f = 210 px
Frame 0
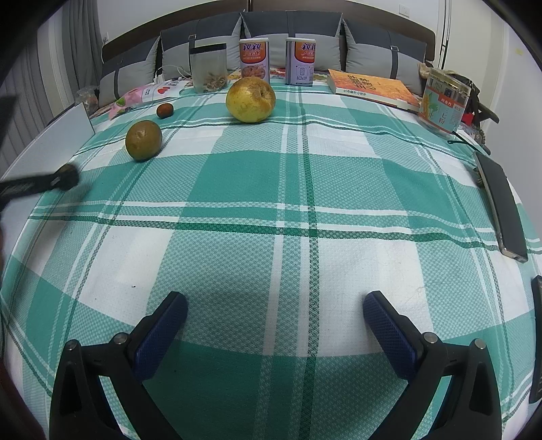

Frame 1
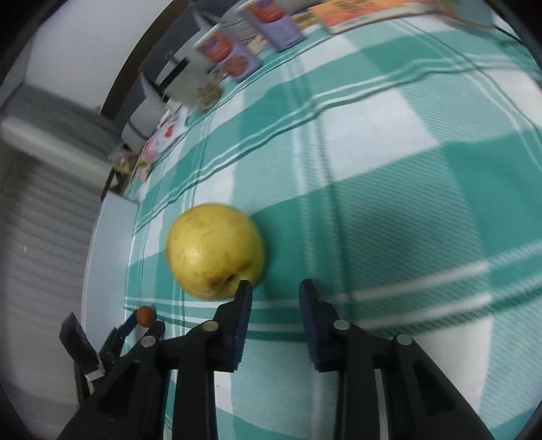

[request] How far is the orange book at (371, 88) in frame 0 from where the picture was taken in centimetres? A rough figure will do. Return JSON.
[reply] {"result_cm": 33}
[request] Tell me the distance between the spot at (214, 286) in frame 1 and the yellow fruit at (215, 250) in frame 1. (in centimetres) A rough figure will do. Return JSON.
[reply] {"result_cm": 2}
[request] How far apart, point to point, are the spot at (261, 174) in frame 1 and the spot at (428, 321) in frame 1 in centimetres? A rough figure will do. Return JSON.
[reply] {"result_cm": 17}
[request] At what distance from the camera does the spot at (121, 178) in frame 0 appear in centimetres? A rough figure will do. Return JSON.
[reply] {"result_cm": 19}
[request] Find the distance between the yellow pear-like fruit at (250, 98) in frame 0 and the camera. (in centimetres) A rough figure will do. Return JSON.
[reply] {"result_cm": 21}
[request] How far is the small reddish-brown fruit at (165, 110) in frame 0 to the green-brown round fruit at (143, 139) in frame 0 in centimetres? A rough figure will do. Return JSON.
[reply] {"result_cm": 15}
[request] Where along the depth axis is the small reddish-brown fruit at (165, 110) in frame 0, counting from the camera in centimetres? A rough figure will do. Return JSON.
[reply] {"result_cm": 28}
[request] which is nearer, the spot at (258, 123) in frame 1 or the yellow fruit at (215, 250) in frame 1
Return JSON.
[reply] {"result": "yellow fruit at (215, 250) in frame 1"}
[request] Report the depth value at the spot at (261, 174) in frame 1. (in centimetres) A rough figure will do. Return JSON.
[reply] {"result_cm": 18}
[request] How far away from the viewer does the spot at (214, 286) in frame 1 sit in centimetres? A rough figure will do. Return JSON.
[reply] {"result_cm": 12}
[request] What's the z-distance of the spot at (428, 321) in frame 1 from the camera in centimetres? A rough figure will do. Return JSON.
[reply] {"result_cm": 8}
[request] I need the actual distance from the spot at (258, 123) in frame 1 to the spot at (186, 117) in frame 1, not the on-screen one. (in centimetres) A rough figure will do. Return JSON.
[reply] {"result_cm": 32}
